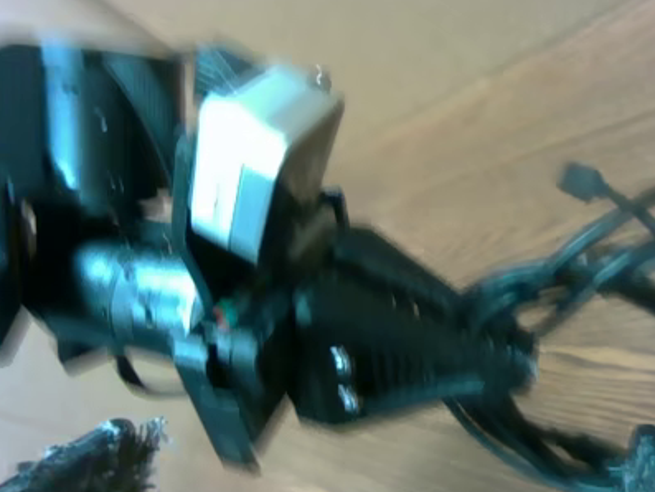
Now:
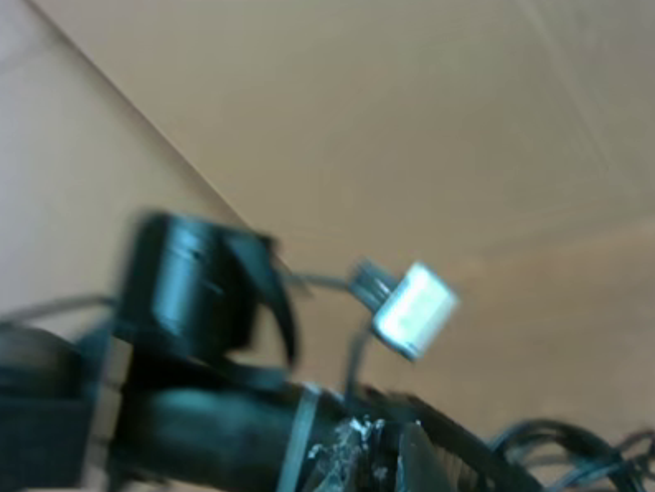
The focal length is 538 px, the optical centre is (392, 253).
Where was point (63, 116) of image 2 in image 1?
[11, 3]
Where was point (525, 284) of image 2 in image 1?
[542, 95]
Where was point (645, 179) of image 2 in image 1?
out of view
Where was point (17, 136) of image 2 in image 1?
out of view
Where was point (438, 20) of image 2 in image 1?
out of view
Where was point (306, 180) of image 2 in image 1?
[285, 26]
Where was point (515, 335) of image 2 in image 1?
[535, 153]
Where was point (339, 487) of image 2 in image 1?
on the gripper
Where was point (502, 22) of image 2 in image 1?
out of view
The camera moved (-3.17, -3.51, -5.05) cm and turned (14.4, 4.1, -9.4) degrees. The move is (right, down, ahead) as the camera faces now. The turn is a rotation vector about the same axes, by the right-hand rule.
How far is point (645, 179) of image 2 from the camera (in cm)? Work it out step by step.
Same point in image 1: out of view, so can't triangulate
Depth ≈ 59.6 cm
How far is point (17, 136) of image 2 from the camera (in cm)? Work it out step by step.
Same point in image 1: out of view, so can't triangulate
Depth ≈ 83.9 cm
